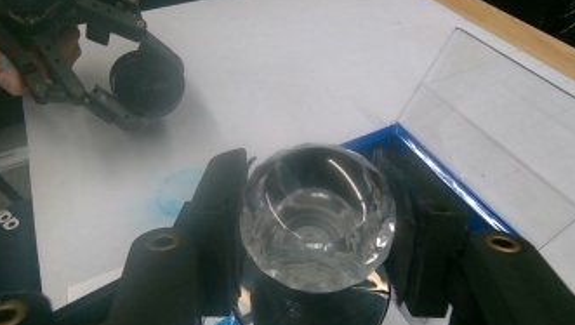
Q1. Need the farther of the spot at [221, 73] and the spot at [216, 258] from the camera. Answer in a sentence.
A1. The spot at [221, 73], it's more distant.

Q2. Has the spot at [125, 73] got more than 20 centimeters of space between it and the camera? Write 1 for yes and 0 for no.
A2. 1

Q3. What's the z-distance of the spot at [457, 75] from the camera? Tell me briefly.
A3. Around 27.4 centimeters.

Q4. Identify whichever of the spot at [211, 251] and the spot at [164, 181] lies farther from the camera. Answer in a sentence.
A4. The spot at [164, 181] sits farther back.

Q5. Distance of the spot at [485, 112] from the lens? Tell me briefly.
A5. Estimated at 26.5 centimeters.

